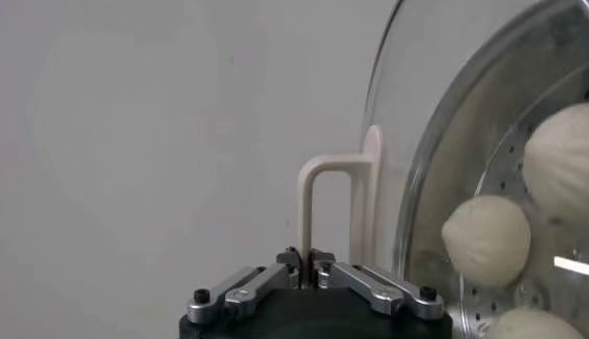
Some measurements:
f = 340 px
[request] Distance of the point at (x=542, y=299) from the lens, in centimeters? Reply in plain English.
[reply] Relative to the camera, the point at (x=542, y=299) sits at a depth of 24.7 cm.
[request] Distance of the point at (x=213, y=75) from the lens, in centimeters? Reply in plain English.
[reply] Relative to the camera, the point at (x=213, y=75) sits at a depth of 52.1 cm.
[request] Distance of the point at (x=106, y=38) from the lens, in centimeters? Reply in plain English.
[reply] Relative to the camera, the point at (x=106, y=38) sits at a depth of 51.4 cm.
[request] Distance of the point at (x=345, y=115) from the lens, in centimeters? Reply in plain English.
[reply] Relative to the camera, the point at (x=345, y=115) sits at a depth of 53.6 cm.
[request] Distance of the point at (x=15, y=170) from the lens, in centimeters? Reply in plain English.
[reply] Relative to the camera, the point at (x=15, y=170) sits at a depth of 51.8 cm.
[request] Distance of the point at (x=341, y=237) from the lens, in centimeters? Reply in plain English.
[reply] Relative to the camera, the point at (x=341, y=237) sits at a depth of 54.2 cm.
